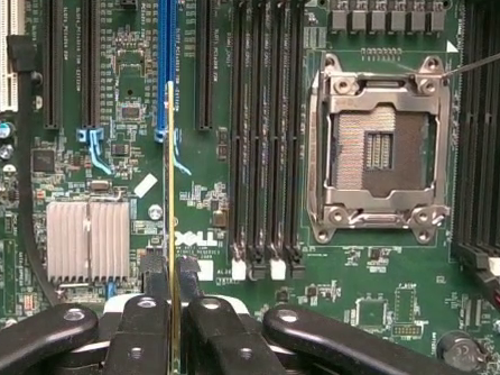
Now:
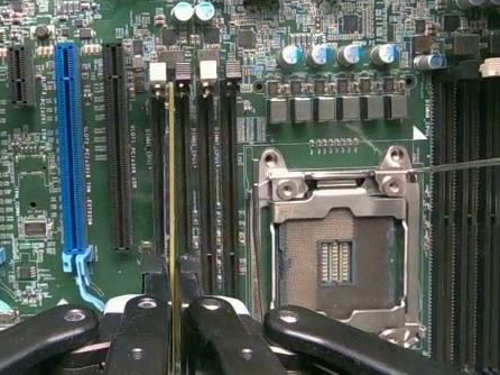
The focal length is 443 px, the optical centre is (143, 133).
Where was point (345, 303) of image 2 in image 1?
[385, 186]
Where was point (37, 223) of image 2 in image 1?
[132, 108]
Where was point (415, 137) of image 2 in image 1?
[448, 50]
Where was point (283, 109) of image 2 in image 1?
[342, 19]
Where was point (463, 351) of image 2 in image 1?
[480, 228]
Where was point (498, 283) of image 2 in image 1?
out of view
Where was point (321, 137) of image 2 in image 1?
[371, 46]
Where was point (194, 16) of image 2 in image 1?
out of view
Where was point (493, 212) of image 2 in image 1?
out of view
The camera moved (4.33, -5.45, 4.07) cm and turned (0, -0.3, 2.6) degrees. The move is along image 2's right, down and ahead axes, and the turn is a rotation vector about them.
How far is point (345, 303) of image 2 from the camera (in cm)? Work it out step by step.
Match in image 1: (385, 186)
Lens distortion: small
Corrected for the turn = (385, 186) rotated by (0, 0.3, -2.6) degrees = (390, 175)
Disparity in y = 175 - 303 = -128 px
Pixels from centre = 175 - 133 = 42 px
Depth = (focal length * move down - pixels from centre * move ahead) / disparity = (443 * (-5.45) - 42 * 4.07) / (-128) = (-2414.35 - 170.94) / (-128) = -2585.29 / (-128) = 20.2 cm
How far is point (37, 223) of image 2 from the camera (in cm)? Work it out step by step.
Match in image 1: (132, 108)
Lens distortion: small
Corrected for the turn = (132, 108) rotated by (0, 0.3, -2.6) degrees = (133, 108)
Disparity in y = 108 - 223 = -115 px
Pixels from centre = 108 - 133 = -25 px
Depth = (focal length * move down - pixels from centre * move ahead) / disparity = (443 * (-5.45) - (-25) * 4.07) / (-115) = (-2414.35 - (-101.75)) / (-115) = -2312.6 / (-115) = 20.1 cm
